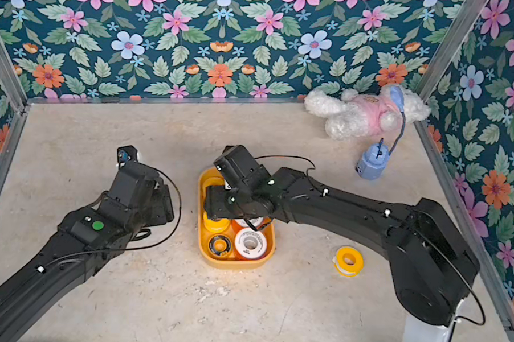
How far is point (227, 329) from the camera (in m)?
0.83
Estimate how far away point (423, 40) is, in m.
1.10
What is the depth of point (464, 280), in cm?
45.5
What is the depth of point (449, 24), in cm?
106.1
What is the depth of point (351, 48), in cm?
112.7
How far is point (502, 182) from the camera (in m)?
0.94
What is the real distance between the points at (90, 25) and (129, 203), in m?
0.62
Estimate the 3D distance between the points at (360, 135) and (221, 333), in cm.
60.7
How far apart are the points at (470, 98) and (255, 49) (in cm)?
55.4
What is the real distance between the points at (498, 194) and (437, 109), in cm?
31.3
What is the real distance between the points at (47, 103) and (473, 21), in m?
1.17
